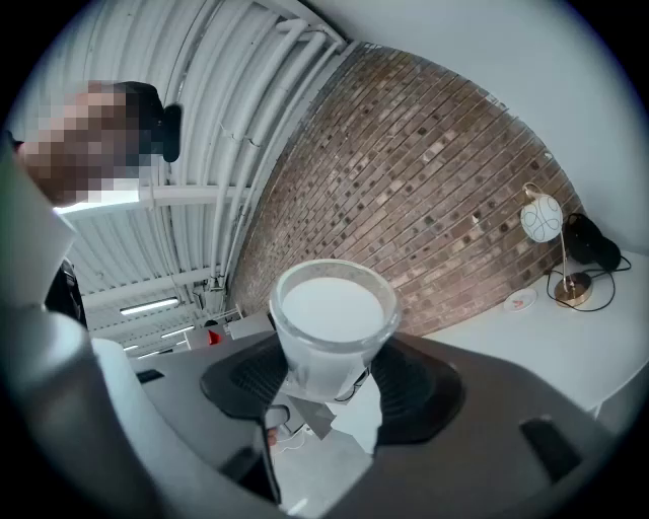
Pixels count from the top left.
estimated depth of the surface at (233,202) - 1.42 m
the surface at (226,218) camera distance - 1.74 m
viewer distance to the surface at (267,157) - 1.19 m
